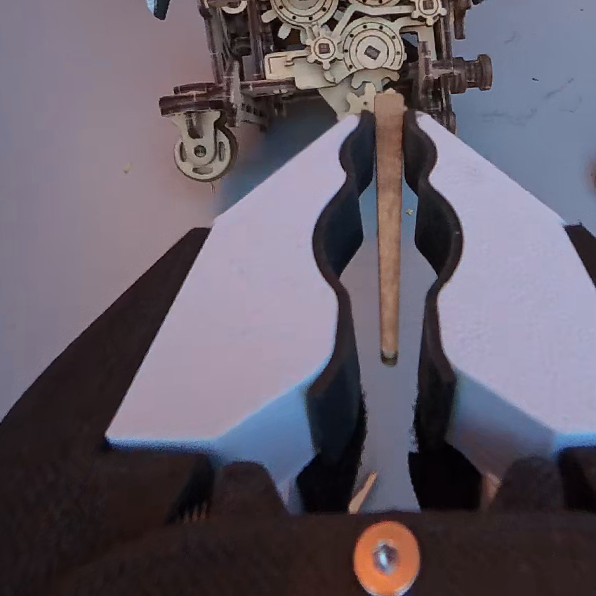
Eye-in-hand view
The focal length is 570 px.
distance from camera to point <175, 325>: 3.3 inches
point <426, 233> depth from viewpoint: 4.2 inches
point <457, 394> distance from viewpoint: 2.8 inches
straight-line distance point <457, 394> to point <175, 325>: 1.5 inches
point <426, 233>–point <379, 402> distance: 3.7 inches
